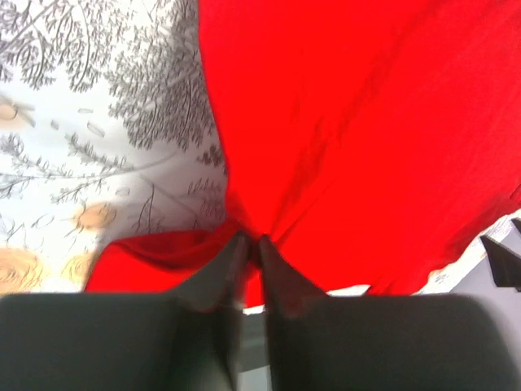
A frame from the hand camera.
Before grasping, the arm should get the red cloth near (368,114) into the image centre. Should the camera yaw right or left? -> right
Suppose the lens faces north horizontally: is the red cloth near (368,114) more to the west or east of the image centre? -> east
